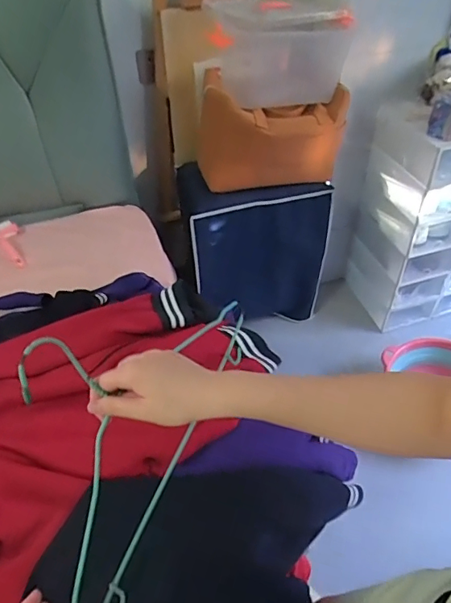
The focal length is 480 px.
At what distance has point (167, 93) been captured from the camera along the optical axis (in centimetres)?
135.7

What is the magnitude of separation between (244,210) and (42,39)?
24.72 inches

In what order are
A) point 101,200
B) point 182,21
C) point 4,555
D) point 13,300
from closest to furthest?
point 4,555 < point 13,300 < point 182,21 < point 101,200

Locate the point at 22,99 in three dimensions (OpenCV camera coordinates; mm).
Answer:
(-492, -489, 1167)

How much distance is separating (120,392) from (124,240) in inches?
34.49

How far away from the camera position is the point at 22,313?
100.4 cm

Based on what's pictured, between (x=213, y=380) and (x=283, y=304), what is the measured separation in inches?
52.00

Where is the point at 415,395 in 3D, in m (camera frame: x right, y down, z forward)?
(0.161, 0.080, 0.402)

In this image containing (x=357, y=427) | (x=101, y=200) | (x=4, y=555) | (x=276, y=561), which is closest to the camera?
(x=357, y=427)

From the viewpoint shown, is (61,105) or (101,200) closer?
(61,105)

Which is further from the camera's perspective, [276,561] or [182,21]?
[182,21]

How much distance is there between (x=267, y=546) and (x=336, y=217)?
120.0cm

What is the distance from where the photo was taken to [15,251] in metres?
1.242

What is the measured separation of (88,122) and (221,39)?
0.413 metres

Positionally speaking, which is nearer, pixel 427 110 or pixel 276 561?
pixel 276 561

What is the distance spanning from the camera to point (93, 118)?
1280 millimetres

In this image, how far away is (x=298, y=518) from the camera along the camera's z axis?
686mm

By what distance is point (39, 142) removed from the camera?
4.094 ft

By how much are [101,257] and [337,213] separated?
809 millimetres

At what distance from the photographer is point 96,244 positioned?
1252 millimetres

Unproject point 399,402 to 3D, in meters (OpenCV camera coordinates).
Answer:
(0.147, 0.085, 0.398)

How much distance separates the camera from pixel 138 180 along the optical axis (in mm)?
1555

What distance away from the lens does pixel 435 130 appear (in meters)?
1.167
